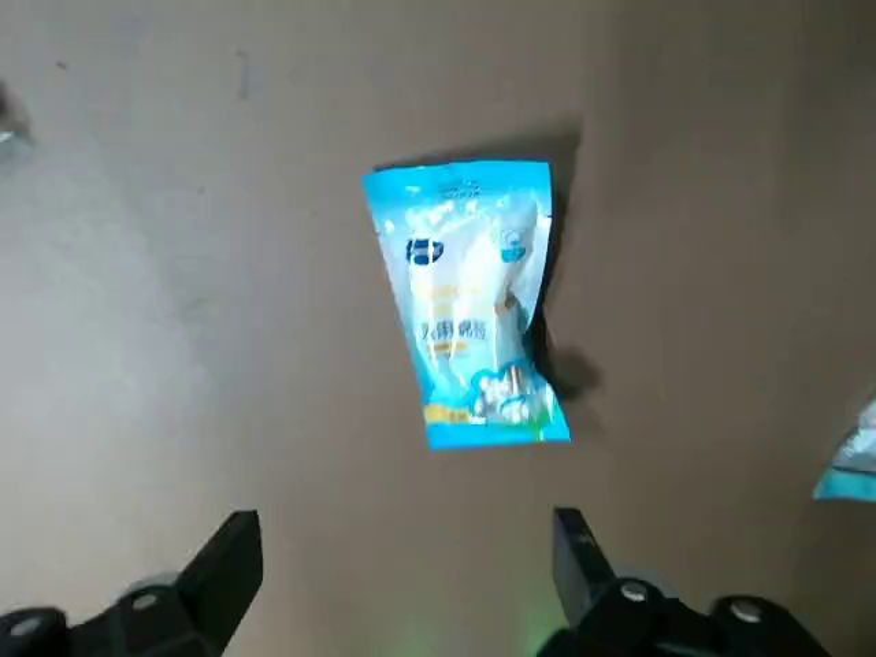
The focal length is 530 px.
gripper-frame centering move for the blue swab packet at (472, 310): 26 mm right, then 50 mm up
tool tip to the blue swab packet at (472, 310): 150 mm
